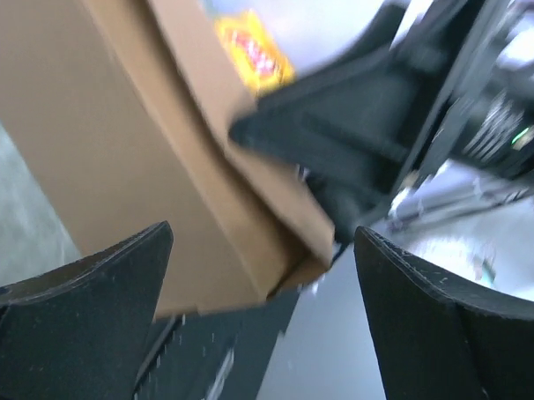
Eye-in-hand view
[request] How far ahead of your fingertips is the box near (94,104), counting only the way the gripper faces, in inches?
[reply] It's 2.0 inches.
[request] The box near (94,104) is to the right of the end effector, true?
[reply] no
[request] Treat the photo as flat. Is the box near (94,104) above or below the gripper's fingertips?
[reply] The box near (94,104) appears above the gripper's fingertips in the photo.
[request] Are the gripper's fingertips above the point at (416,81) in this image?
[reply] No.
